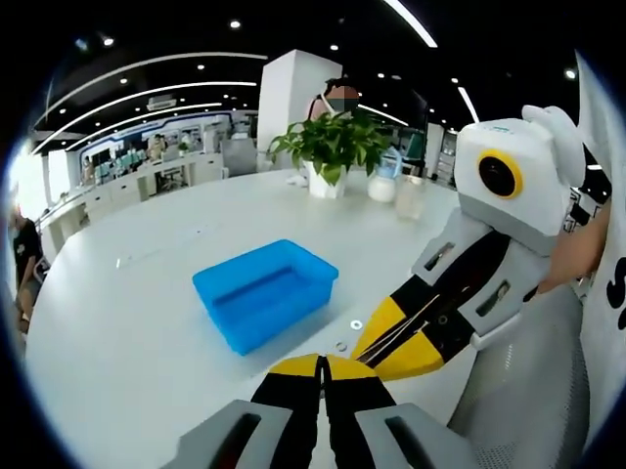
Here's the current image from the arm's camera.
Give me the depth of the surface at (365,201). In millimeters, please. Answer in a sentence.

The depth of the surface at (365,201) is 722 millimeters.

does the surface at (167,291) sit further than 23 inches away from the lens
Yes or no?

no

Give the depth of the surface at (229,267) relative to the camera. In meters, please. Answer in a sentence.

The z-distance from the camera to the surface at (229,267) is 0.274 meters.

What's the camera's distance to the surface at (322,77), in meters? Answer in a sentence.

The range from the camera to the surface at (322,77) is 2.265 meters.

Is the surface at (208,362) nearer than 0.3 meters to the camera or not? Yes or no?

yes

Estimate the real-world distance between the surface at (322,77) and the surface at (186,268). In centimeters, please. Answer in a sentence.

The surface at (322,77) and the surface at (186,268) are 328.9 centimeters apart.

